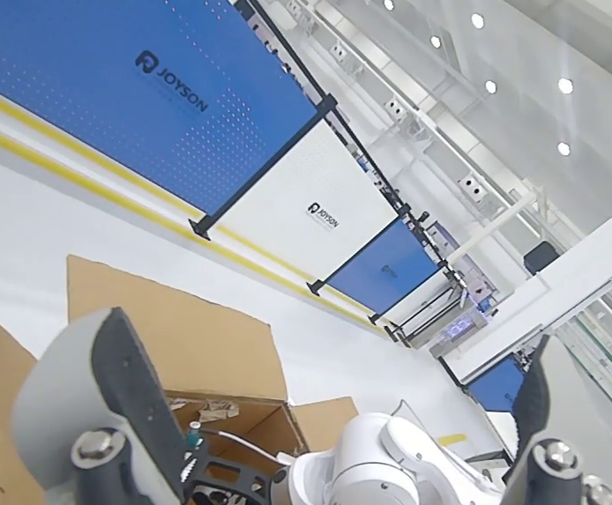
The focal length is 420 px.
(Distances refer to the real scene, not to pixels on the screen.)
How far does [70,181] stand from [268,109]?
42.46 inches

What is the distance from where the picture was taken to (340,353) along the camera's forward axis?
3452 millimetres

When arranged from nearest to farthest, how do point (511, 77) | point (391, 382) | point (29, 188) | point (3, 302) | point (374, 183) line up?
point (3, 302) < point (29, 188) < point (374, 183) < point (391, 382) < point (511, 77)

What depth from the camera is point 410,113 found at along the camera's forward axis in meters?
8.69

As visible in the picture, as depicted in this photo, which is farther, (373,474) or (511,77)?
(511,77)

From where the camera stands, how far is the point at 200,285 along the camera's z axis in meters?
2.37

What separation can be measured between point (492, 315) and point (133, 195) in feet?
19.56

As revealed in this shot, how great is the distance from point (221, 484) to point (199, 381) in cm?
12.2

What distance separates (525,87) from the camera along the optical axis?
8.10 m

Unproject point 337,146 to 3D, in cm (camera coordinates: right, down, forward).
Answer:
(20.9, -68.4, 287.4)

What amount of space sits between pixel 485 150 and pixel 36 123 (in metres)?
8.23

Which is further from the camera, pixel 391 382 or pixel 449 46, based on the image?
pixel 449 46

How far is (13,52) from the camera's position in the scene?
5.886 feet

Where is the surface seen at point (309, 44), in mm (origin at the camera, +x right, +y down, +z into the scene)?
(72, -4254, 9337)

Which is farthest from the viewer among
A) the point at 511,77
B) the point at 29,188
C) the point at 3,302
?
the point at 511,77

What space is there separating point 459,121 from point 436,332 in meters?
4.89

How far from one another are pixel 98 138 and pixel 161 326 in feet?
6.65

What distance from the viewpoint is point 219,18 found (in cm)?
204.5

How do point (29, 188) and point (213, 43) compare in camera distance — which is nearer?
point (29, 188)

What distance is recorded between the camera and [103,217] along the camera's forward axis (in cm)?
207.6

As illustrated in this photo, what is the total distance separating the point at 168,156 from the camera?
2.40 m

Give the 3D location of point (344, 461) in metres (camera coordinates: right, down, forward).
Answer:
(0.032, 0.177, 0.336)

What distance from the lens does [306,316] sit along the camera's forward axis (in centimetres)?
342.9
